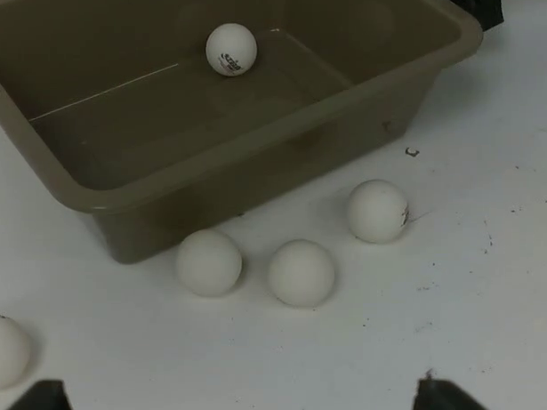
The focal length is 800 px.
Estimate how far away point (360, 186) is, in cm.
52.5
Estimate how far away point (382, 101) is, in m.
0.510
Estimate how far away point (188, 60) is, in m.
0.655
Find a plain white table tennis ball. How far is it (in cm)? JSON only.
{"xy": [230, 48], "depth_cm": 61.6}
